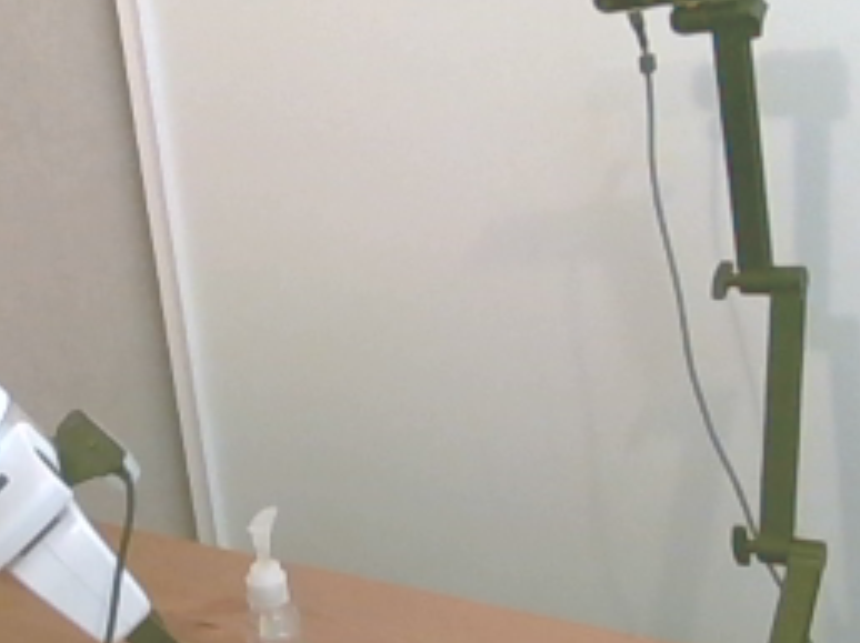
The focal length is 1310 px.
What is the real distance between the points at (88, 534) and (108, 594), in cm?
3.7
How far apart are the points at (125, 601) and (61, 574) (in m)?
0.040
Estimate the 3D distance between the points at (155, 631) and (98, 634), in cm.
7.3
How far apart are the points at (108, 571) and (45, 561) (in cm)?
3.6
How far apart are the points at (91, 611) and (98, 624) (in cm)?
0.9
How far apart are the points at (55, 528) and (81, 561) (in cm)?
2.5
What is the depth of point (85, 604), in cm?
73.9
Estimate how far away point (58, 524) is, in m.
0.741
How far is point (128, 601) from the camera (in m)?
0.747
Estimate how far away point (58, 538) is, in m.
0.737
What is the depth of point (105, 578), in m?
0.740
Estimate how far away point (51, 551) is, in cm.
73.4
